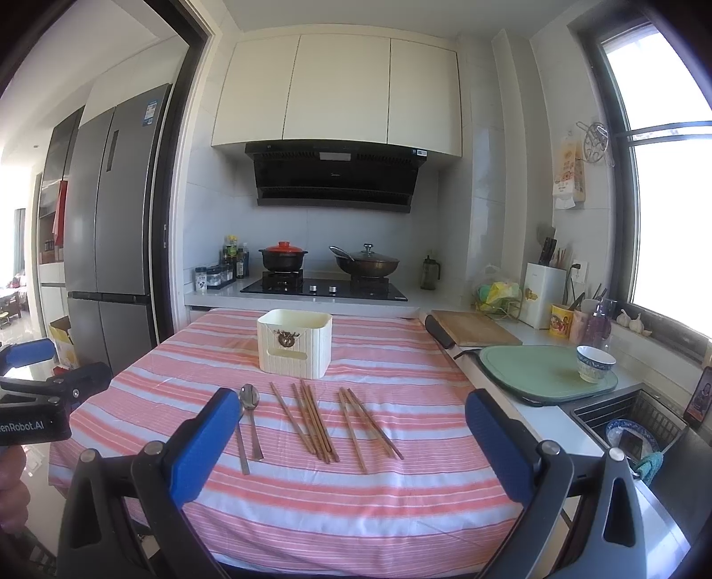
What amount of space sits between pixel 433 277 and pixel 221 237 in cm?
124.5

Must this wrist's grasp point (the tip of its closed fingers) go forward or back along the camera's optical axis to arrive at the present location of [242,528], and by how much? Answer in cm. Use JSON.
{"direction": "forward", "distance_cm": 10.2}

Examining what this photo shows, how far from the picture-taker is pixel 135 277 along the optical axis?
3.186 feet

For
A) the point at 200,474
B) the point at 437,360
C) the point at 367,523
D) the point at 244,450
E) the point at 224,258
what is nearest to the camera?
the point at 200,474

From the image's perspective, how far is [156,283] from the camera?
0.970m

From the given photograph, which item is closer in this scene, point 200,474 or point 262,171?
point 200,474

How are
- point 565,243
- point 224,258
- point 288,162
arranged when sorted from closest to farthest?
point 565,243 < point 288,162 < point 224,258

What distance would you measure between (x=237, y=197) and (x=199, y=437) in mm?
1729

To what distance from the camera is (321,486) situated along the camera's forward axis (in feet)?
1.038

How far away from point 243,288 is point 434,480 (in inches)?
44.38

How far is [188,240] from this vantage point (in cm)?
105.6

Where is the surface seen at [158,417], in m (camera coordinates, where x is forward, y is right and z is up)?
(0.387, -0.360, -0.205)

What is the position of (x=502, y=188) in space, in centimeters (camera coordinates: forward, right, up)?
(106.7, 71.9, 56.7)

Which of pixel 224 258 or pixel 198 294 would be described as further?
pixel 224 258

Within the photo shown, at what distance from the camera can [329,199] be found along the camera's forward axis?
1.447 m

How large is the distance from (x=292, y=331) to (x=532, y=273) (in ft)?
3.105

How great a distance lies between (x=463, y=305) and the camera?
3.933 ft

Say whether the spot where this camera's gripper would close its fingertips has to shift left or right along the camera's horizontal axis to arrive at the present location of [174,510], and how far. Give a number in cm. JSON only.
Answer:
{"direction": "left", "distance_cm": 4.7}

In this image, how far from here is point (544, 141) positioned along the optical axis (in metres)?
0.825

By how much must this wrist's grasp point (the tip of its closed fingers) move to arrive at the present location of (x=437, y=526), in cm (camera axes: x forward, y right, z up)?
(12.4, 10.9, -24.3)

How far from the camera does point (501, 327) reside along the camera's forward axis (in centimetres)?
83.0

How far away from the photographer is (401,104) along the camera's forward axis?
1064 mm

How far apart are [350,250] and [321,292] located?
48.4 cm

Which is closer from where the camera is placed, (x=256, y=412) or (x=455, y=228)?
(x=256, y=412)

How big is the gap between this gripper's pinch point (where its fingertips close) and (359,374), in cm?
53.5

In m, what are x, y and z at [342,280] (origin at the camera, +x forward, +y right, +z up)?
(1.598, -0.052, 0.159)

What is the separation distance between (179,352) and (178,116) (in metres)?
0.994
